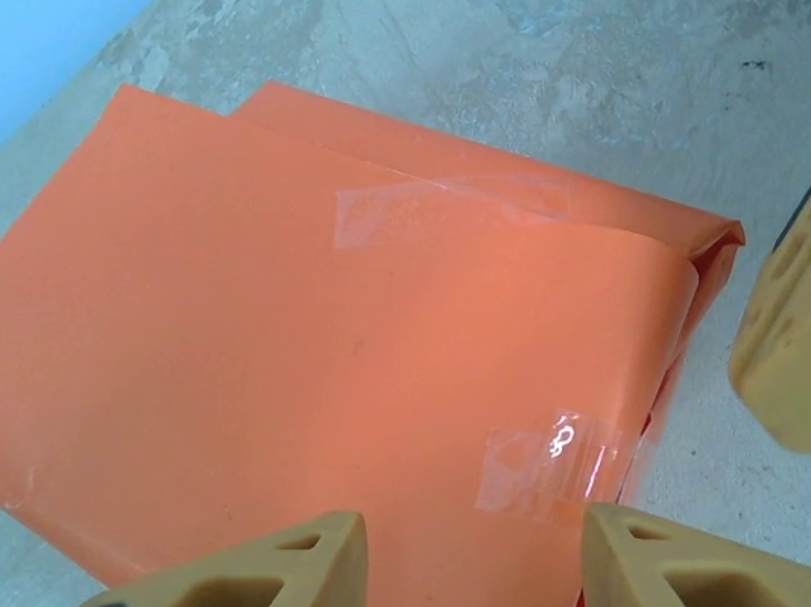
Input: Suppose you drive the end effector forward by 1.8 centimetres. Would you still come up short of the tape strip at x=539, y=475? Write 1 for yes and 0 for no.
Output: 1
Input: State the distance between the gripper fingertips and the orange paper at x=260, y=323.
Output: 9.3 centimetres
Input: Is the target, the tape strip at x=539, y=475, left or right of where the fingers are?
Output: Right
